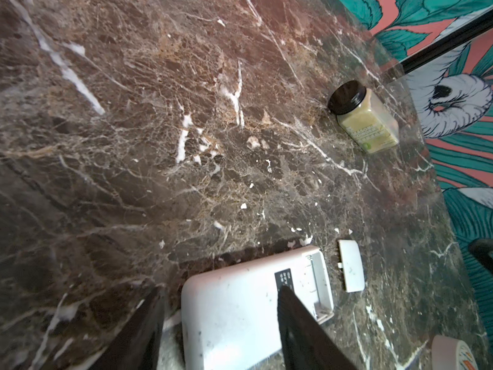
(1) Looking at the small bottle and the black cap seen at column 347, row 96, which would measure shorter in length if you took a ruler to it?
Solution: black cap
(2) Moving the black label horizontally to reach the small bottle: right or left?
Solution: right
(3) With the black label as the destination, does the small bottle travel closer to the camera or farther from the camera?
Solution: closer
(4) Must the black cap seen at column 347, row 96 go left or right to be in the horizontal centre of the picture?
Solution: left
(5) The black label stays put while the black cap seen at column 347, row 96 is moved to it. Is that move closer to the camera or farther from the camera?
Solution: closer
